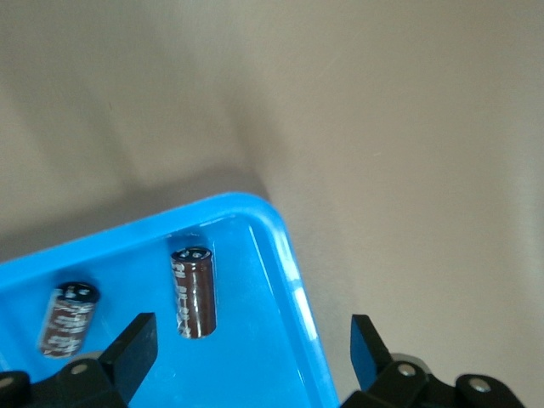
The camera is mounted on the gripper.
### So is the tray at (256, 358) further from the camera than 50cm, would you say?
no

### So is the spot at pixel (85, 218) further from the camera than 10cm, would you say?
yes

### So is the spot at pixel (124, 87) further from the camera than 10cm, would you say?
yes

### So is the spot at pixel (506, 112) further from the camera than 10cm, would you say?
yes

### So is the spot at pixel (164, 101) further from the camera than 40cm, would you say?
no

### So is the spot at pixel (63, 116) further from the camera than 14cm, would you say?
yes

